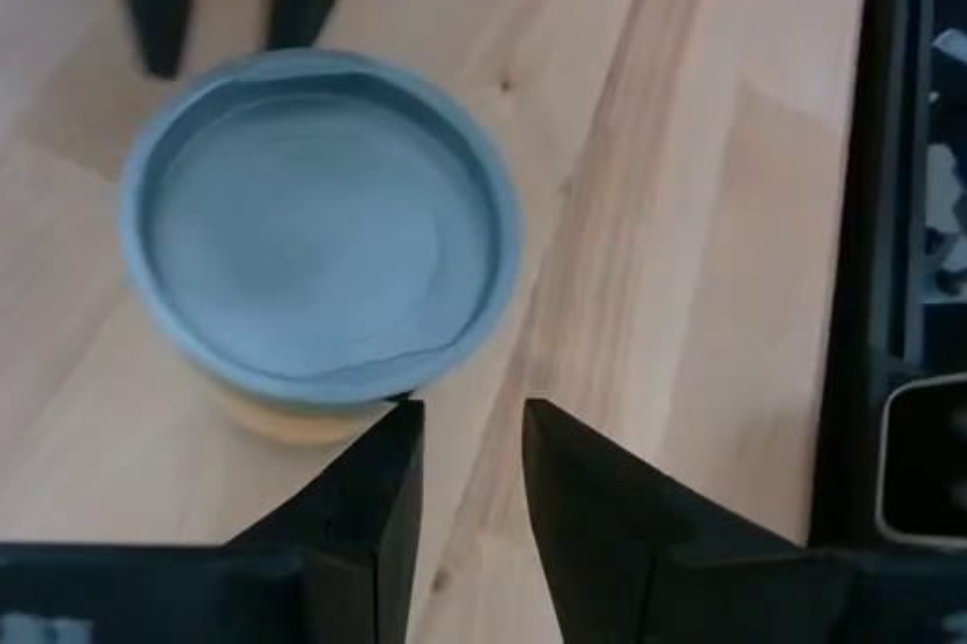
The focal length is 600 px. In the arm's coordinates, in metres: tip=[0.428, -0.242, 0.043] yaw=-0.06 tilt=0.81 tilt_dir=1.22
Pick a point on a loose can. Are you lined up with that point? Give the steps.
Loose can: at (320, 237)
Spot straight below the gripper: (410, 459)
Gap right in the image ≈ -0.032 m
Gap up in the image ≈ 0.024 m
Image right, in the arm's axes = (cos(yaw), sin(yaw)) = (cos(-0.06), sin(-0.06)) = (0.998, -0.060)
Image up, in the arm's axes = (-sin(yaw), cos(yaw)) = (0.060, 0.998)
Move = gap right · image right + gap up · image up = -0.032 · (0.998, -0.060) + 0.024 · (0.060, 0.998) = (-0.030, 0.026) m
Target = tip + move = (0.428, -0.242) + (-0.030, 0.026) = (0.398, -0.216) m
Distance to move = √((-0.030)² + 0.026²) = 0.040 m
Lined up (within 0.02 m)? 0.040 ≥ 0.02, so no
